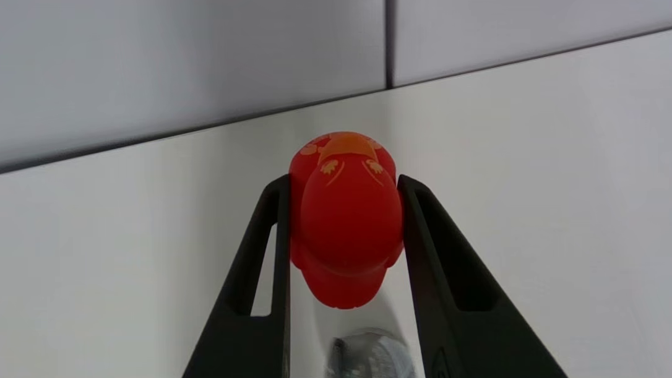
What's nearer the camera in this picture, the spot at pixel (268,17) or the spot at pixel (164,276)?
The spot at pixel (268,17)
Find the real distance, not the image one, between the spot at pixel (268,17) and the spot at pixel (590,158).
~20.3 cm
Which is the far one, the spot at pixel (144,149) or the spot at pixel (383,47)?
The spot at pixel (144,149)
Estimate the distance between the camera and the spot at pixel (554,64).
~26.1 cm
